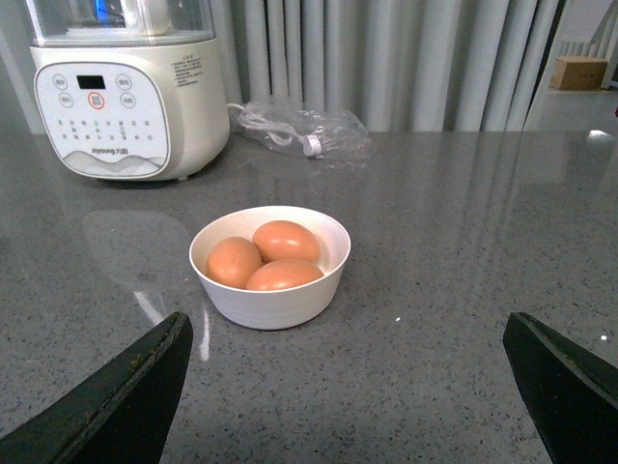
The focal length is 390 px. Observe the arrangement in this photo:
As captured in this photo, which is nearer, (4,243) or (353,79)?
(4,243)

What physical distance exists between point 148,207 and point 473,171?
0.426 m

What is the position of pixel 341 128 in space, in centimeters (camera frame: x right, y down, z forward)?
(4.7, -16.2, 57.2)

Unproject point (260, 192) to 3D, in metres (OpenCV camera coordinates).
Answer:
(-0.061, -0.054, 0.476)

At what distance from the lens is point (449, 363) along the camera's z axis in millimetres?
243

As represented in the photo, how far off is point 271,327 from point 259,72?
536 millimetres

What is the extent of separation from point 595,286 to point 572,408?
292 mm

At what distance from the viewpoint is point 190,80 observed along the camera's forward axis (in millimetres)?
443

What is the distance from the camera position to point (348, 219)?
0.413m

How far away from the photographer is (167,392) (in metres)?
0.088

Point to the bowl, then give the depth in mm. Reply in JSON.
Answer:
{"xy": [275, 304], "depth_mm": 243}

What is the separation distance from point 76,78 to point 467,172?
488 mm

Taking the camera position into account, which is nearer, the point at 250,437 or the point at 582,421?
the point at 582,421

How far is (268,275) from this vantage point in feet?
0.836

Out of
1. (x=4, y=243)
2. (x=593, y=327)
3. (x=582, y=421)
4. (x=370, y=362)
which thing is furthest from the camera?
(x=4, y=243)

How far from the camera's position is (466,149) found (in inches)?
24.06

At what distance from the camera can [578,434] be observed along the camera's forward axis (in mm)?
75

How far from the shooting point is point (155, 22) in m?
0.417
